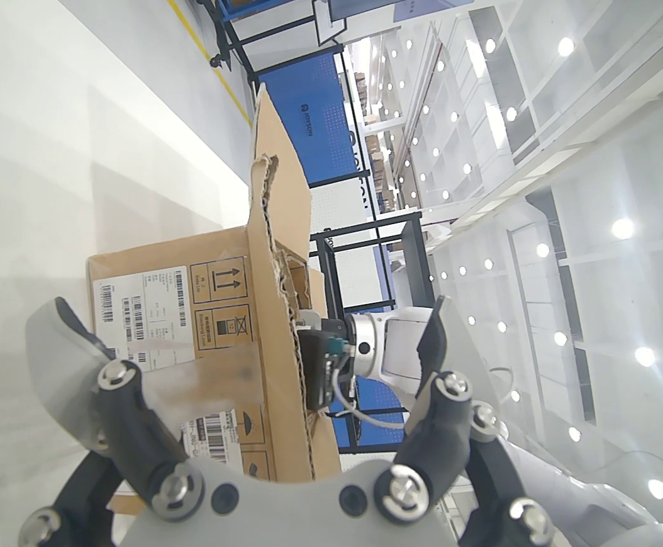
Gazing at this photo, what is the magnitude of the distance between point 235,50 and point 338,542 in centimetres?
385.8

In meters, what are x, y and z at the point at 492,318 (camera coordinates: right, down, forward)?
(2.848, 0.806, 5.633)

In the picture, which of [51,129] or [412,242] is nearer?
[51,129]

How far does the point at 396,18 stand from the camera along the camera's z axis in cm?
314.3

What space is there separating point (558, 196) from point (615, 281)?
134.4 cm

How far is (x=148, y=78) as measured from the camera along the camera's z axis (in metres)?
1.463

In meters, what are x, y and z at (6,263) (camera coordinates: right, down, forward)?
(-0.225, -0.008, 0.174)

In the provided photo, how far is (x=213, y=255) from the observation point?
0.234 metres

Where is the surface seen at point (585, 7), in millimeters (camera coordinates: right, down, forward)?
(2771, -2878, 3314)

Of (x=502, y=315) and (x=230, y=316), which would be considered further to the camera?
(x=502, y=315)

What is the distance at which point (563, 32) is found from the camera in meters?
3.622

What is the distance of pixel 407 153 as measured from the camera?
5434 millimetres

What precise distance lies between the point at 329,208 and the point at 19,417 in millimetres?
3290

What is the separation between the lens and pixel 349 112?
337.4 cm

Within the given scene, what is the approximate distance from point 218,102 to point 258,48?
4.172 feet

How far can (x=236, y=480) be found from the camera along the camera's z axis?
5.7 cm

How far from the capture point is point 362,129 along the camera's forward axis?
138.17 inches

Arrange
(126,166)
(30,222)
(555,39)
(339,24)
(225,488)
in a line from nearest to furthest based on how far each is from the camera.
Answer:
(225,488) < (30,222) < (126,166) < (339,24) < (555,39)

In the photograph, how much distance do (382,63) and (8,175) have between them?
5690 millimetres

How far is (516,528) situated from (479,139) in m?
5.671

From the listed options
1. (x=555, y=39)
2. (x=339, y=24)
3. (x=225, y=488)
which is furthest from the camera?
(x=555, y=39)

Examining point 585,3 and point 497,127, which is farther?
point 497,127

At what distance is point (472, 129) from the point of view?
4.936 metres
